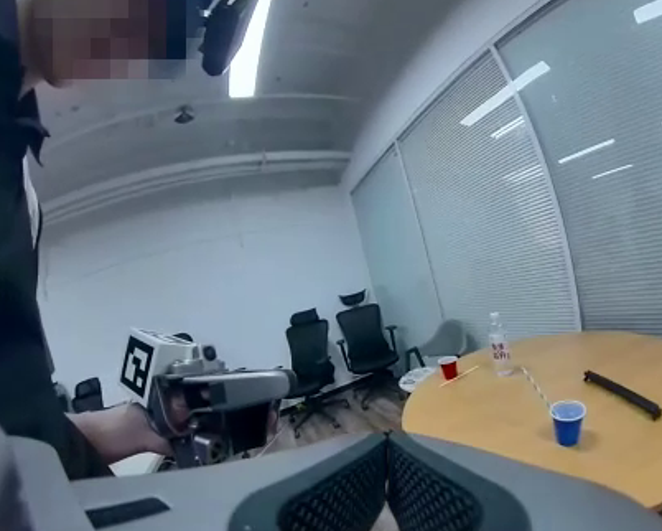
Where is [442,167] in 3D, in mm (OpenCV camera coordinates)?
(747, -721, 1633)

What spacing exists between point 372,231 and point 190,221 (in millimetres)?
2049

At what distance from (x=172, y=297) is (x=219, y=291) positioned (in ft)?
1.757

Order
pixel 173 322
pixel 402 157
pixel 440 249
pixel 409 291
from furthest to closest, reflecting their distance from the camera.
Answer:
1. pixel 173 322
2. pixel 409 291
3. pixel 402 157
4. pixel 440 249

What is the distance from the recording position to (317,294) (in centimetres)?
294.4

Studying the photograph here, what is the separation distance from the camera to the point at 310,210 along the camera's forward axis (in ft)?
10.215

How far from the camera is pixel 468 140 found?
1.376 m

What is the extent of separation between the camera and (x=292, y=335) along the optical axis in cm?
271.9

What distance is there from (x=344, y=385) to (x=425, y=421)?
236.3 centimetres

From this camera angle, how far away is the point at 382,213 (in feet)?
8.194

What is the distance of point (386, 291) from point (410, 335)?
0.582 m

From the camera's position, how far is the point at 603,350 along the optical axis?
514 mm

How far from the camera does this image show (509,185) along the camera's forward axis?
115.8 centimetres

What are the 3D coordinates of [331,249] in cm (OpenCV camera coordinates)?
(0.7, -18.9, 307.2)

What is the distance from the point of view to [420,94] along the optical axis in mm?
1671

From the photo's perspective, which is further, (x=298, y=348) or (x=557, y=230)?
(x=298, y=348)

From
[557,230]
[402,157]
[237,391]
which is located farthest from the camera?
[402,157]

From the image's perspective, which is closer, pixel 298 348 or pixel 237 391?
pixel 237 391

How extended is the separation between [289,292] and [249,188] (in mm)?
1309

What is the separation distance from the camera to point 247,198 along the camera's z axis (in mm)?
2996

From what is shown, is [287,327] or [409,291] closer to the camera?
[409,291]

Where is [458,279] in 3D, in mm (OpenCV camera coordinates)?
(912, 80, 1646)

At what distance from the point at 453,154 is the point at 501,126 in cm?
39.8
